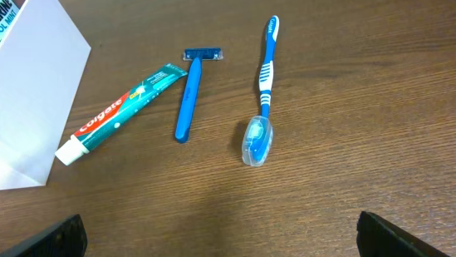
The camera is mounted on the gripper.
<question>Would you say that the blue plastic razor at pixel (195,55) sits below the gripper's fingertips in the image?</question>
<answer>No</answer>
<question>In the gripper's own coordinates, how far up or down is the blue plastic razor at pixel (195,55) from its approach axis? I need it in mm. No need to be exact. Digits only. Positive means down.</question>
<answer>-23</answer>
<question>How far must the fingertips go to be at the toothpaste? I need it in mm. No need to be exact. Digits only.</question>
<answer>187</answer>
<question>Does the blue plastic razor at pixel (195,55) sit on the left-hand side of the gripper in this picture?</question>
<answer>Yes</answer>
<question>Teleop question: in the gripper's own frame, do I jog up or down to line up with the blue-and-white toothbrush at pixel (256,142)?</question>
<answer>down</answer>
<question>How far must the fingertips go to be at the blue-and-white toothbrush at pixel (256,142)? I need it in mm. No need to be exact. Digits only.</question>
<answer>119</answer>
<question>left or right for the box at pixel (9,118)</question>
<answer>left</answer>
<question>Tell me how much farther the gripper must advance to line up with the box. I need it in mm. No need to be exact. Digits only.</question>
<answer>124</answer>
